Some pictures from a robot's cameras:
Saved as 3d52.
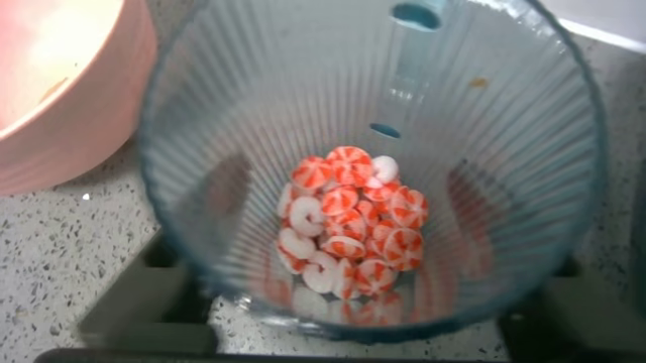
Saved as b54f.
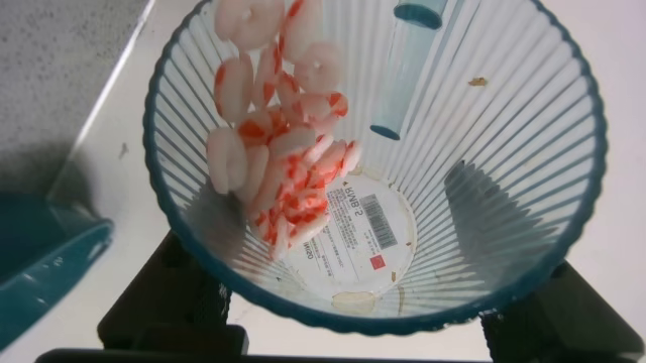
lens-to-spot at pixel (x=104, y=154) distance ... 31.1 centimetres
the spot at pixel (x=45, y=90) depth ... 22.6 centimetres
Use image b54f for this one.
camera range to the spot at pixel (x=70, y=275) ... 34.1 centimetres
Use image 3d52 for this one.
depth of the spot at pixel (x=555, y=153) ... 9.2 centimetres
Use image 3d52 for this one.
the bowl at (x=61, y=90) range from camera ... 11.0 centimetres
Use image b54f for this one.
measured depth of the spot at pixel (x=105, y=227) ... 28.1 centimetres
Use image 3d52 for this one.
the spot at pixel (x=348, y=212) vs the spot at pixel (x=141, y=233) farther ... the spot at pixel (x=141, y=233)
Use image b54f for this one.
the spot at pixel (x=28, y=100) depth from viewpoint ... 22.0 centimetres
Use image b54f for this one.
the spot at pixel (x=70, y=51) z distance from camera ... 22.0 centimetres
